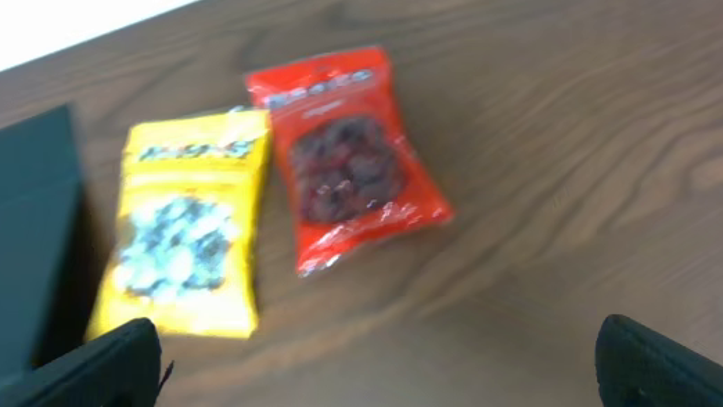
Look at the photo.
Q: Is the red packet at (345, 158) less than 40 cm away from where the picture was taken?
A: yes
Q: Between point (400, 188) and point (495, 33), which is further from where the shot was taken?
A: point (495, 33)
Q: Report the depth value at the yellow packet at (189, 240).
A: 31.5 cm
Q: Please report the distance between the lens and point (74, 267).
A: 34.5 cm
